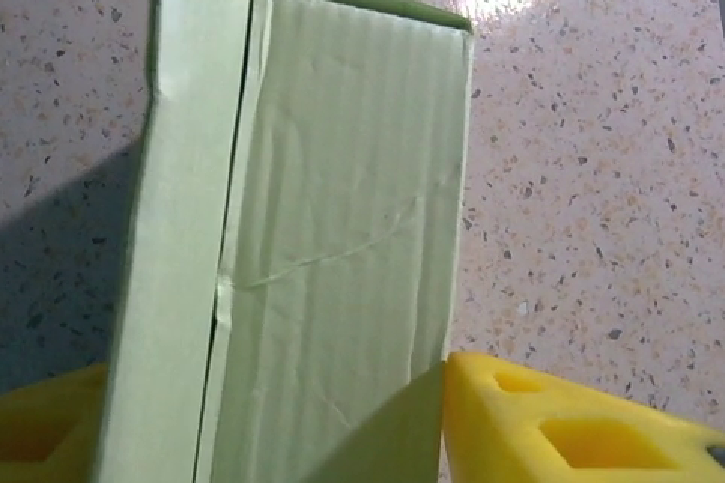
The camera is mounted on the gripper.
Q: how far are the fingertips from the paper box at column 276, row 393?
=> roughly 1.1 cm
